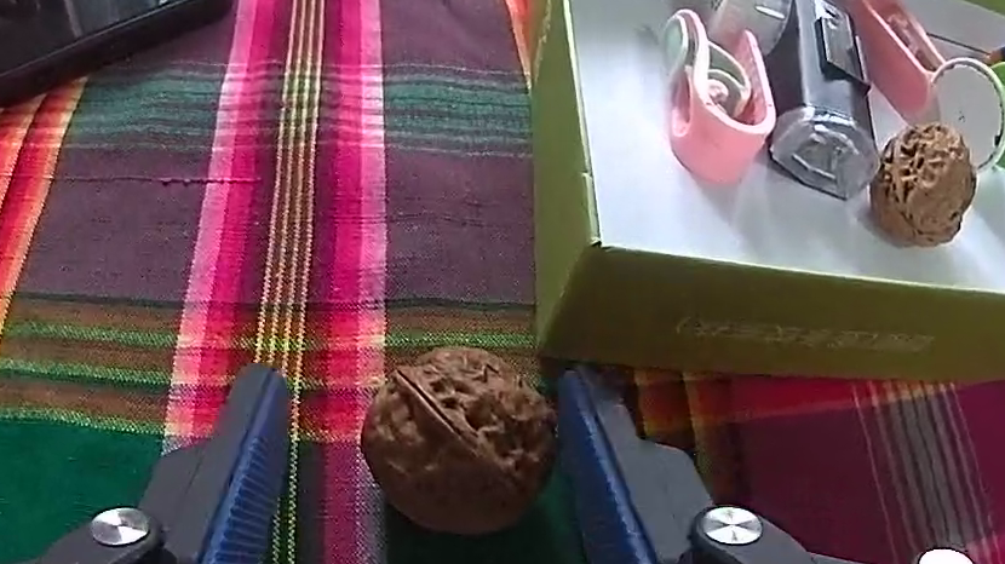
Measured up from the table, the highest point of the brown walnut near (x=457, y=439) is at 2 centimeters.
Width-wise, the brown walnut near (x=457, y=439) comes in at 3 centimeters.
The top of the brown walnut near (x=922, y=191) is 3 centimeters above the table.
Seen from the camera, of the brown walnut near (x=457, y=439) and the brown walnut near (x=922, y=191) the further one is the brown walnut near (x=922, y=191).
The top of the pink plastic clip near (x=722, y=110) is 2 centimeters above the table.
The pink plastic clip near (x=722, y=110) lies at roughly 17 centimeters from the camera.
